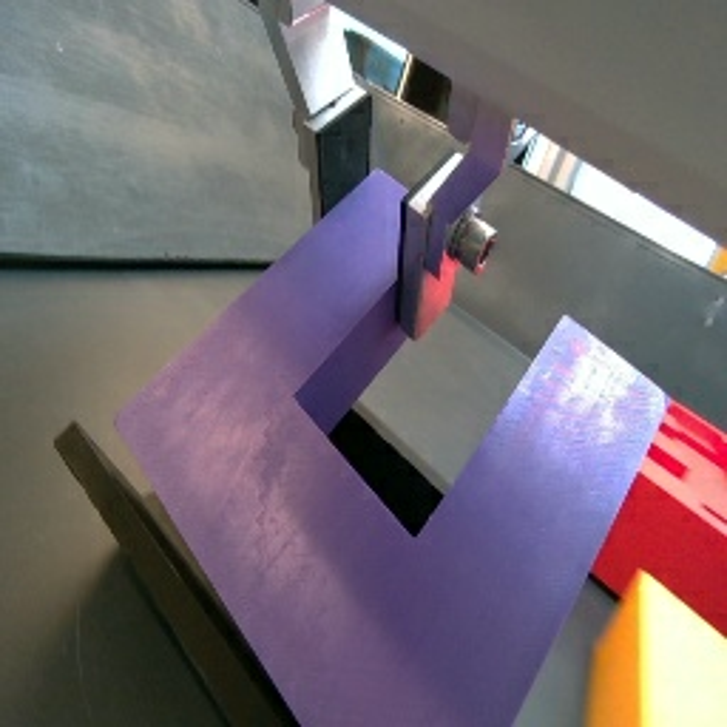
Please tell me whether the spot at (254, 603) or the spot at (265, 339) is farther from the camera. Tell me briefly.

Probably the spot at (265, 339).

In this picture, how far from the camera is the spot at (495, 347)? A rough figure will do. Answer in a sentence.

The camera is 51 cm from the spot at (495, 347).

Does the spot at (416, 532) appear deeper in the image than the spot at (66, 299)?

No

Which object lies further away from the lens, the spot at (489, 398) or the spot at (137, 222)? Tell me briefly.

Looks like the spot at (489, 398).

